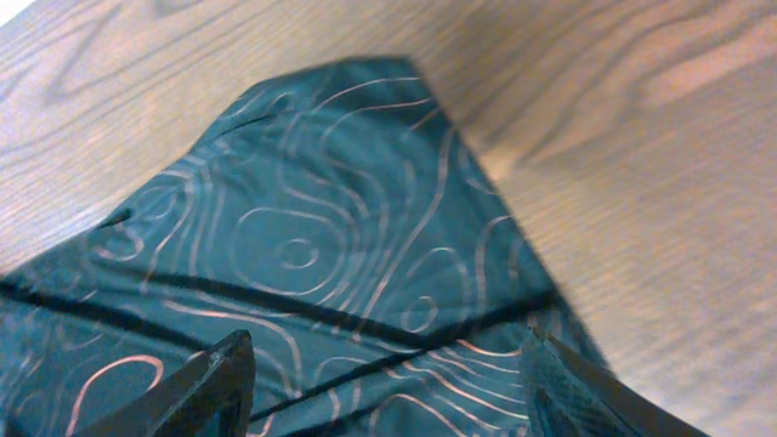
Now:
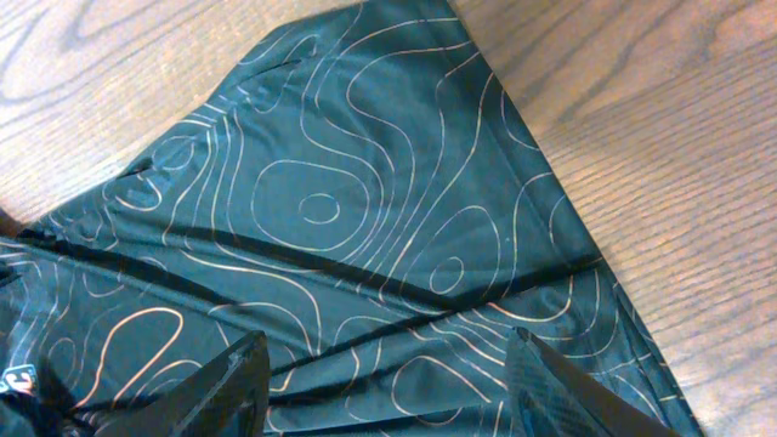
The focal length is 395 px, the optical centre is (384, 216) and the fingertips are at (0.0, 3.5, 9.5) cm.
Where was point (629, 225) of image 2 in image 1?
[583, 262]
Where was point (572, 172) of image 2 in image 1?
[529, 215]
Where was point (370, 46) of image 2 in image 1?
[341, 102]
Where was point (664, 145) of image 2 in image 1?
[608, 189]
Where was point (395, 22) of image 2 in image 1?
[363, 81]
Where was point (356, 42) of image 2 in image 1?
[328, 99]
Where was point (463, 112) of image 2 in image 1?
[427, 161]
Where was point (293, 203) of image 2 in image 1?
[271, 249]
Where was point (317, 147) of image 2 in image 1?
[293, 196]
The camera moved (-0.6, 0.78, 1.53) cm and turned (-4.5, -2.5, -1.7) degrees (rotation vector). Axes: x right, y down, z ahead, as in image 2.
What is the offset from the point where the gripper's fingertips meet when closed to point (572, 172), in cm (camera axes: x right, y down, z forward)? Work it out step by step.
Match in image 1: (529, 215)
Lens distortion: small
With the camera's turn undone = (529, 215) rotated by (4.5, 2.5, 1.7) degrees = (550, 188)
Disparity in x = 550 - 572 = -22 px
Pixels from centre = 550 - 384 = 166 px
Depth = (focal length · move right - pixels from centre · move ahead) / disparity = (395 · (-0.6) - 166 · 1.53) / (-22) = (-237 - 253.98) / (-22) = -490.98 / (-22) = 22.3 cm
Right of the camera = (x - centre x) · depth / focal length = (572 - 384) · 22.3 / 395 = 10.6 cm
Down from the camera = (y - centre y) · depth / focal length = (172 - 216) · 22.3 / 395 = -2.5 cm
Offset = (right, down, depth) - fingertips = (10.6, -2.5, 22.3) - (0.0, 3.5, 9.5) = (10.6, -6.0, 12.8) cm
Would the fingertips close on that exact spot? no
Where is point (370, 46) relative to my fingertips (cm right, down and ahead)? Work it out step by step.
Match in image 1: (341, 102)
Lens distortion: small
With the camera's turn undone = (341, 102) rotated by (4.5, 2.5, 1.7) degrees = (361, 67)
Disparity in y = 67 - 46 = 21 px
Pixels from centre = 67 - 216 = -149 px
Depth = (focal length · move down - pixels from centre · move ahead) / disparity = (395 · 0.78 - (-149) · 1.53) / 21 = (308.1 - (-227.97)) / 21 = 536.07 / 21 = 25.5 cm
Right of the camera = (x - centre x) · depth / focal length = (370 - 384) · 25.5 / 395 = -0.9 cm
Down from the camera = (y - centre y) · depth / focal length = (46 - 216) · 25.5 / 395 = -11.0 cm
Offset = (right, down, depth) - fingertips = (-0.9, -11.0, 25.5) - (0.0, 3.5, 9.5) = (-0.9, -14.5, 16.0) cm
Would the fingertips close on that exact spot? no
